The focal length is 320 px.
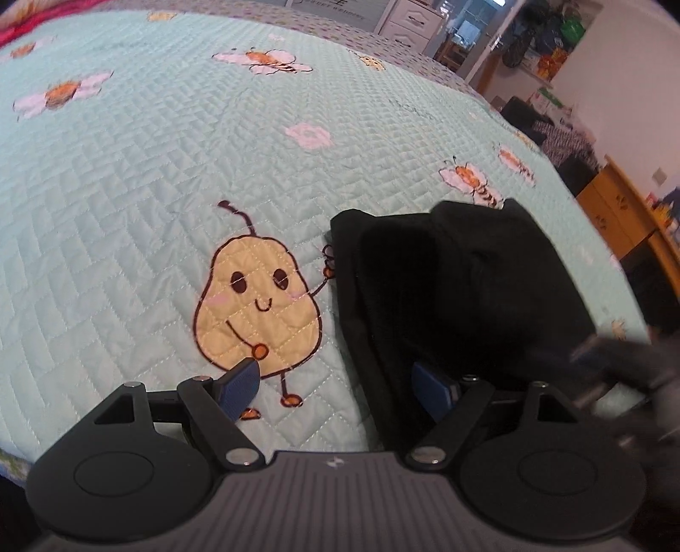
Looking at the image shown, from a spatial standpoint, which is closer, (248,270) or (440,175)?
(248,270)

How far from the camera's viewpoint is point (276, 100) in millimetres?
335

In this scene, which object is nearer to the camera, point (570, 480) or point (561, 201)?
point (570, 480)

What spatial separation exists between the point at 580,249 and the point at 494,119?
1.826 feet

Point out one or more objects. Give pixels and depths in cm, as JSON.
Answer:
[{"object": "mint quilted bedspread", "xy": [148, 169], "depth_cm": 20.0}]

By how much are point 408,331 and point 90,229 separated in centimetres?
20.9

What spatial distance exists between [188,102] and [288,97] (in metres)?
0.137

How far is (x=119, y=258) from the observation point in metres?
0.154

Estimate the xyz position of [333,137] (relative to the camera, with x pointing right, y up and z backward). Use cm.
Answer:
(-0.1, 16.6, -32.1)

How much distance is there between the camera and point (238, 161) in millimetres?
240

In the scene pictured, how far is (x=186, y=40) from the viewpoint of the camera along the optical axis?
39.2cm

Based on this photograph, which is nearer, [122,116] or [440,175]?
[122,116]

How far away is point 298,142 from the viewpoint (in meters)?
0.289

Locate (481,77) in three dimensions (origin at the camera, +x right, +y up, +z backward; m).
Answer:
(1.418, 2.036, -2.310)

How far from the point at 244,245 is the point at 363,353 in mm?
100

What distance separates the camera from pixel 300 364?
6.48 inches

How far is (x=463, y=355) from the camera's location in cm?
17.6

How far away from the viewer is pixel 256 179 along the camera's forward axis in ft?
0.772
